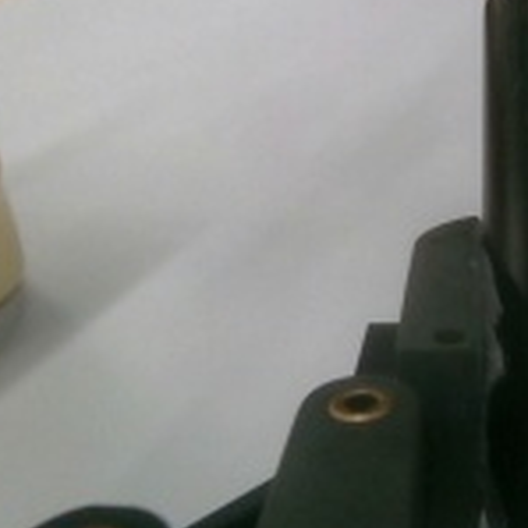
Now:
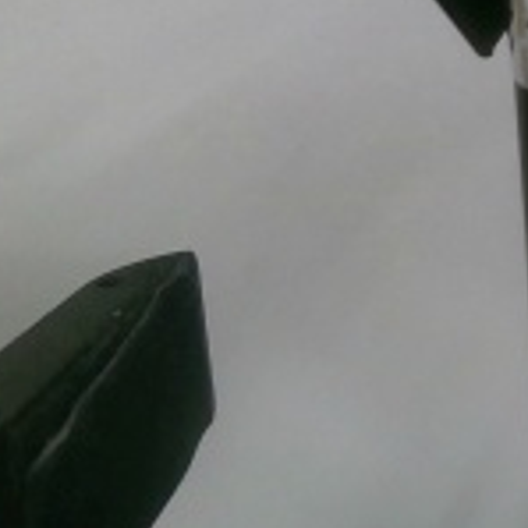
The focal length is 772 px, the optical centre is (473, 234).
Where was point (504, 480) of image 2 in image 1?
hidden
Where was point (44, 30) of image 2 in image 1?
[101, 35]
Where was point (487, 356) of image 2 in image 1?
hidden
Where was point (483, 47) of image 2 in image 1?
moved
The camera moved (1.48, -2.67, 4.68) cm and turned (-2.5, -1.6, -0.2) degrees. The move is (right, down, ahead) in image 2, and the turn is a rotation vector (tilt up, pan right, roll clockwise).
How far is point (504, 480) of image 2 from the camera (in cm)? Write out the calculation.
In image 1: hidden, so can't triangulate
Depth by eye ≈ 19.5 cm
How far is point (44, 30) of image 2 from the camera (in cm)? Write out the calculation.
In image 1: (101, 35)
Lens distortion: small
With the camera's turn undone = (101, 35) rotated by (2.5, 1.6, 0.2) degrees = (124, 0)
Parallax in x = 124 − 44 = 80 px
Pixels from centre = 124 − 473 = -349 px
Depth = (focal length × move right − pixels from centre × move ahead) / parallax = (772 × 1.48 − (-349) × 4.68) / 80 = (1142.56 − (-1633.32)) / 80 = 2775.88 / 80 = 34.7 cm
